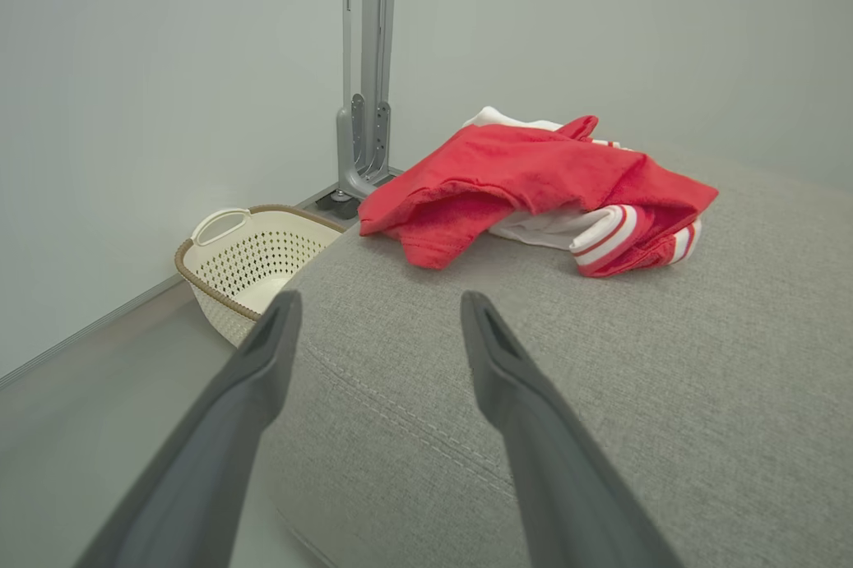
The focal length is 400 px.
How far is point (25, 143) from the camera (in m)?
0.435
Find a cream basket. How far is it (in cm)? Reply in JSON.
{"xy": [238, 265], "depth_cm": 73.9}
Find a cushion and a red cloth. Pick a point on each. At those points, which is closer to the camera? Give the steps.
Cushion: pixel (714, 356), depth ≈ 21.1 cm
Red cloth: pixel (505, 169), depth ≈ 24.2 cm
Depths: 21.1 < 24.2
Answer: cushion
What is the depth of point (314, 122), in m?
0.821
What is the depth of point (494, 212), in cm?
23.9
